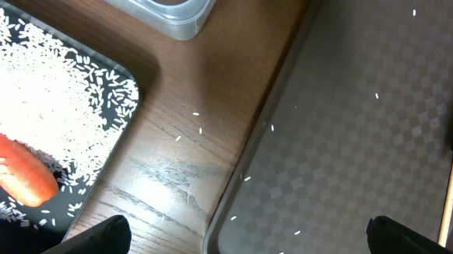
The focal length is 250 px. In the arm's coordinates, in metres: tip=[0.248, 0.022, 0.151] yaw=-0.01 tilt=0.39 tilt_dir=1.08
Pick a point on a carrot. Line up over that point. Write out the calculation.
Carrot: at (28, 182)
Going straight down, the gripper lands at: (219, 156)
Offset right in the image ≈ -0.158 m
Offset up in the image ≈ -0.017 m
Image right, in the arm's axes = (cos(yaw), sin(yaw)) = (cos(-0.01), sin(-0.01)) = (1.000, -0.010)
Image up, in the arm's axes = (-sin(yaw), cos(yaw)) = (0.010, 1.000)
Move = offset right × image right + offset up × image up = -0.158 × (1.000, -0.010) + (-0.017) × (0.010, 1.000) = (-0.158, -0.015) m
Target = tip + move = (0.248, 0.022) + (-0.158, -0.015) = (0.090, 0.007) m
Distance to move = √((-0.158)² + (-0.015)²) = 0.159 m
Lined up before moving (within 0.02 m)? 0.159 ≥ 0.02, so no
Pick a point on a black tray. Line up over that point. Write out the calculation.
Black tray: at (26, 241)
Going straight down, the gripper lands at: (219, 156)
Offset right in the image ≈ -0.174 m
Offset up in the image ≈ -0.076 m
Image right, in the arm's axes = (cos(yaw), sin(yaw)) = (cos(-0.01), sin(-0.01)) = (1.000, -0.010)
Image up, in the arm's axes = (-sin(yaw), cos(yaw)) = (0.010, 1.000)
Move = offset right × image right + offset up × image up = -0.174 × (1.000, -0.010) + (-0.076) × (0.010, 1.000) = (-0.175, -0.074) m
Target = tip + move = (0.248, 0.022) + (-0.175, -0.074) = (0.073, -0.052) m
Distance to move = √((-0.175)² + (-0.074)²) = 0.190 m
Lined up before moving (within 0.02 m)? 0.190 ≥ 0.02, so no
